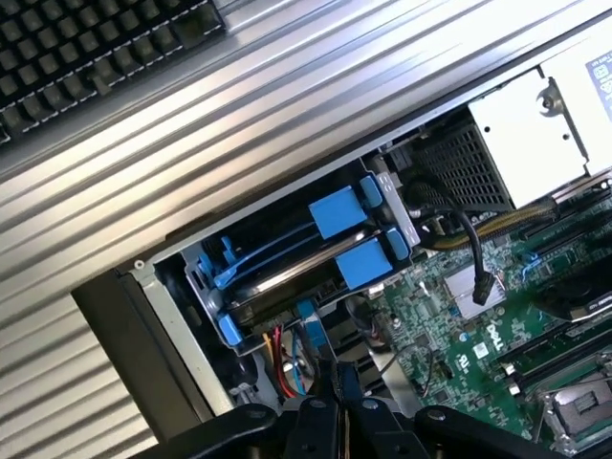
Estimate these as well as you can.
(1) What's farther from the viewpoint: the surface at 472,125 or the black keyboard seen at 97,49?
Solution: The black keyboard seen at 97,49.
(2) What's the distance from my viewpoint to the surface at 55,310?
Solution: 36.4 cm.
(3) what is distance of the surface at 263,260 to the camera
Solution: 24.2 cm.
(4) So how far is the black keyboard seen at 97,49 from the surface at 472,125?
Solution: 30.5 cm.
